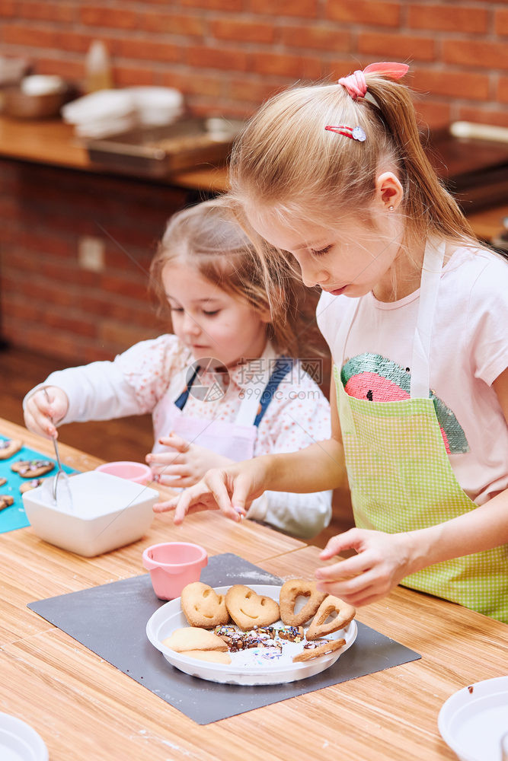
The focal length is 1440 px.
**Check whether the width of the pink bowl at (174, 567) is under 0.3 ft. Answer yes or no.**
yes

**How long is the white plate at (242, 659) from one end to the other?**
Around 0.6 ft long.

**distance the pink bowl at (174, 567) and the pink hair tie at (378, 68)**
approx 1.8 ft

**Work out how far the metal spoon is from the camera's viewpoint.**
Estimated at 5.7 ft.

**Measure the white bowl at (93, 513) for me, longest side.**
0.5 ft, roughly.

